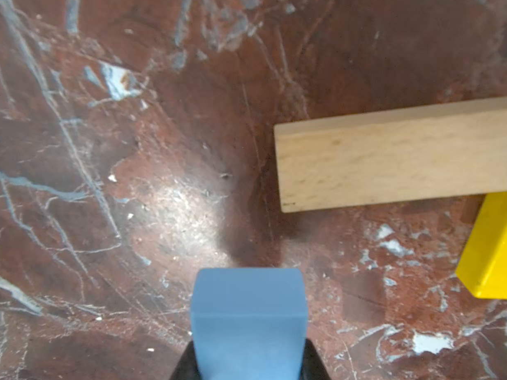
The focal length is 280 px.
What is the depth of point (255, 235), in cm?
11.2
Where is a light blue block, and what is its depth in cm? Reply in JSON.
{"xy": [248, 310], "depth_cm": 6.7}
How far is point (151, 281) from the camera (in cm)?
12.5
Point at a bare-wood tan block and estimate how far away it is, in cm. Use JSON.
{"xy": [448, 149], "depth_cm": 8.1}
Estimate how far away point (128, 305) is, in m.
0.13
